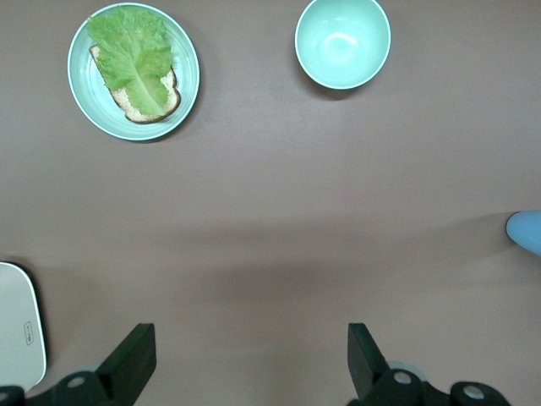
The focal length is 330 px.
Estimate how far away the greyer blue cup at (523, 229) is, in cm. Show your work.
Physical size ≈ 6.0 cm
Endpoints: (523, 211), (523, 247)
Apparent size = 247 − 211 = 36 px
Depth = focal length × physical size / apparent size = 330 × 6.0 / 36 = 55.0 cm
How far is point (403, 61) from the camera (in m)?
0.516
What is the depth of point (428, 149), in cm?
53.7
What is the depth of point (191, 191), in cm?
54.6
